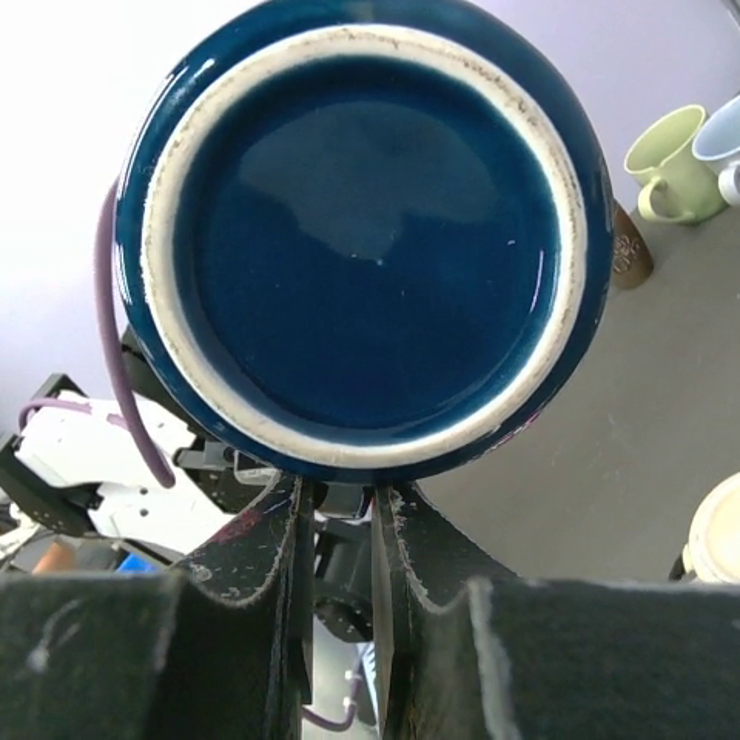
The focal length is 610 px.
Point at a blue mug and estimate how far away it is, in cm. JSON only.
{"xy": [364, 204], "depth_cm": 10.3}
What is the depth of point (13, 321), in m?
0.694
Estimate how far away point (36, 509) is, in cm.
49.3
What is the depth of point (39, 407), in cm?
48.1
